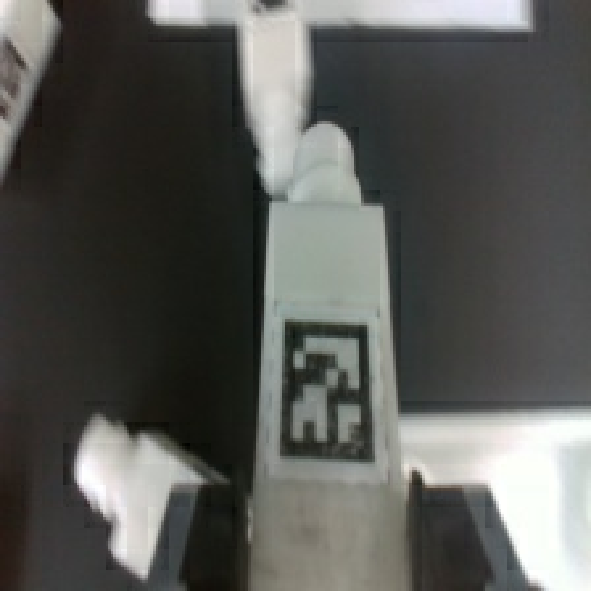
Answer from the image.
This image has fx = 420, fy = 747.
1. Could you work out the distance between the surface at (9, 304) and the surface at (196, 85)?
Straight line: 116mm.
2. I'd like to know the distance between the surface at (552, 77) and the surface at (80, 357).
Around 266mm.
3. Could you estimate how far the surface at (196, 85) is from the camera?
It's 230mm away.
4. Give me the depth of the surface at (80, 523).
The camera is 203mm from the surface at (80, 523).
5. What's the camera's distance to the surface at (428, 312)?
216mm from the camera.
